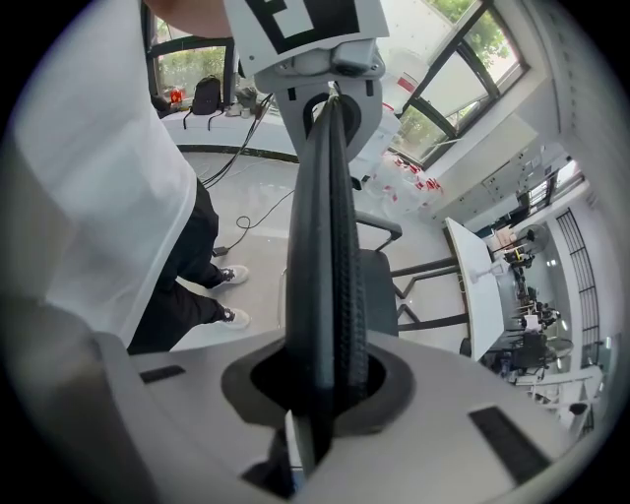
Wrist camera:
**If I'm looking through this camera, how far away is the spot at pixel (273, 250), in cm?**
108.1

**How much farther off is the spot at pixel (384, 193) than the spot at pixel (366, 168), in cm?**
25.7

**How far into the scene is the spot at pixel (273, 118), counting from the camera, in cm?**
107.5

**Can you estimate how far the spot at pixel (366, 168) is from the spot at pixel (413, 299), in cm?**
139.0

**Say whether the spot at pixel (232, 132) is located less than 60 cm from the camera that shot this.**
Nope

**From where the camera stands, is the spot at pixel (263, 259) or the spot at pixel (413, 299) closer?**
spot at pixel (263, 259)

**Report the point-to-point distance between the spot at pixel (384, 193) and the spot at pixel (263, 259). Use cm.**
146.8

